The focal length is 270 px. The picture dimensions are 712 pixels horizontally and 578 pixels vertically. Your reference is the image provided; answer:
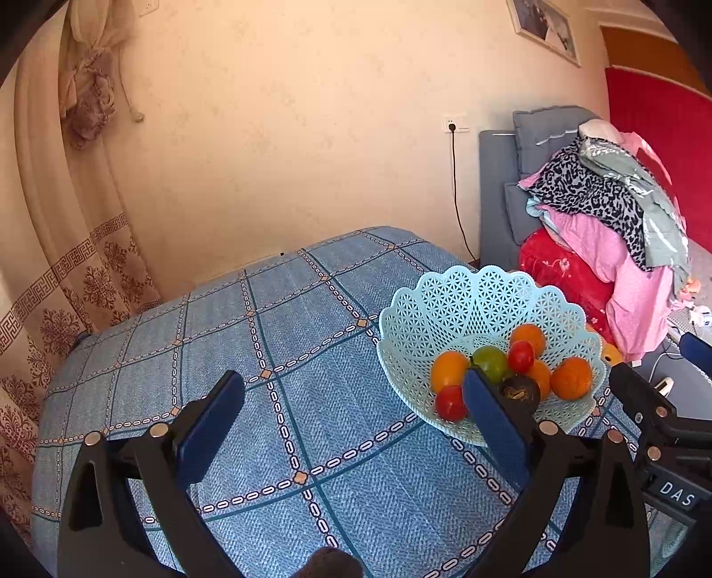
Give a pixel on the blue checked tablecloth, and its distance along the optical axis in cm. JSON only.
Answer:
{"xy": [311, 347], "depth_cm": 31.0}

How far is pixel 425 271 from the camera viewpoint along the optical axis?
15.38 inches

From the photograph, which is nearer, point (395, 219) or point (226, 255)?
point (226, 255)

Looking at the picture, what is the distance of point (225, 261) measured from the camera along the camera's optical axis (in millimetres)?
1054

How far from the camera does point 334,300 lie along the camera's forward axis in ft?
1.224

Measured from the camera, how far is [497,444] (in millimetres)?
71

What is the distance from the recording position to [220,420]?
8.3cm

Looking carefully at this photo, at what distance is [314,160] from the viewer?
3.276 feet

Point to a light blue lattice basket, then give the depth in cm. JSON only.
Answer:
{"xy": [445, 307], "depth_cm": 29.4}

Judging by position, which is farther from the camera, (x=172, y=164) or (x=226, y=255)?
(x=226, y=255)

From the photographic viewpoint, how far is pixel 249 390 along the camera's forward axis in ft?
0.890

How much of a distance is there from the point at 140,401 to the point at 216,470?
0.163m

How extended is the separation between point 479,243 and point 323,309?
4.765ft

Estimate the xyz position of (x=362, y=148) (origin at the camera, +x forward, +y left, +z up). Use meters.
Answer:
(1.040, -0.038, 0.612)

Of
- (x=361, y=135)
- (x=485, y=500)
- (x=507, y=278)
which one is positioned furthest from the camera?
(x=361, y=135)

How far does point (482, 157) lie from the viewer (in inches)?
48.45

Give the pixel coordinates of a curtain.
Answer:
[66, 222]

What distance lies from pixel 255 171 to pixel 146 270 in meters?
0.601

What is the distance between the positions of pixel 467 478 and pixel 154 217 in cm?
119.2

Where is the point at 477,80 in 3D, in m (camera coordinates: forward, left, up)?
(1.017, -0.664, 1.140)
